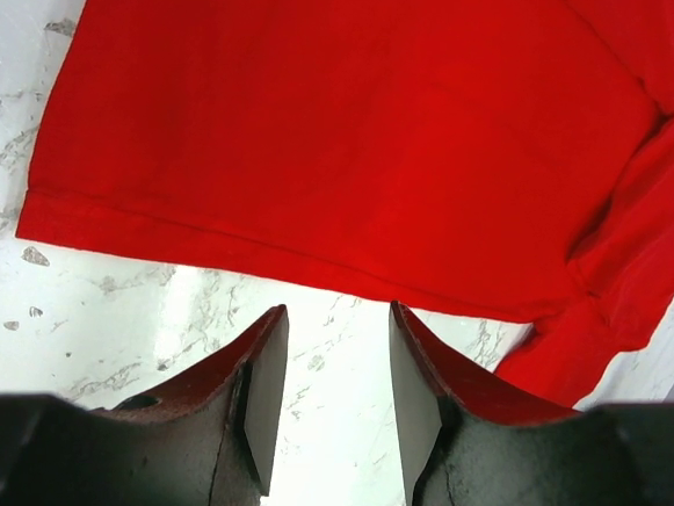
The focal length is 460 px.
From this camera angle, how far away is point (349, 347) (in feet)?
0.984

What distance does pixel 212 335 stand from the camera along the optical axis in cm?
24.8

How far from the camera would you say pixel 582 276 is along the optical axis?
392mm

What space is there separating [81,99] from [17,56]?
0.023m

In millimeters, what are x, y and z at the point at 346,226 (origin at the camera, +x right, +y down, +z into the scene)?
(5, -15, 260)

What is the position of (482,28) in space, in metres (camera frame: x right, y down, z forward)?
(0.081, -0.125, 0.253)

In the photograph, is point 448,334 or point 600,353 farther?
point 600,353

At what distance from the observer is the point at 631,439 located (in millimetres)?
32

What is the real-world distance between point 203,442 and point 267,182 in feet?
0.586

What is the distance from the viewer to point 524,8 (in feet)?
0.855

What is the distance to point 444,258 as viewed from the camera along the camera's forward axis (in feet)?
1.008

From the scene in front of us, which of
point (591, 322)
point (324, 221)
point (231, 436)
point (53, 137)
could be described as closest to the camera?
point (231, 436)

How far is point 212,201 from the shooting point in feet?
0.715

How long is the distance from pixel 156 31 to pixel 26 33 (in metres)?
0.044

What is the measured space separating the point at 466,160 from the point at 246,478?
243 millimetres

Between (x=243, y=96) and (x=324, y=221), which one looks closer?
(x=243, y=96)

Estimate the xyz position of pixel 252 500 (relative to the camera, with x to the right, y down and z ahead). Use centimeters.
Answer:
(-1.8, 5.2, 9.3)

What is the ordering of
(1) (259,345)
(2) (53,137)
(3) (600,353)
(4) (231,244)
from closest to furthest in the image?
1. (1) (259,345)
2. (2) (53,137)
3. (4) (231,244)
4. (3) (600,353)

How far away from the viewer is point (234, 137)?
0.695ft

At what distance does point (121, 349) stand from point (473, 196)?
22.7cm

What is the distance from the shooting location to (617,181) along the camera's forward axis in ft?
1.205

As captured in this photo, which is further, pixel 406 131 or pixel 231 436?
pixel 406 131

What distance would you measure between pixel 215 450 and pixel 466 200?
0.261m
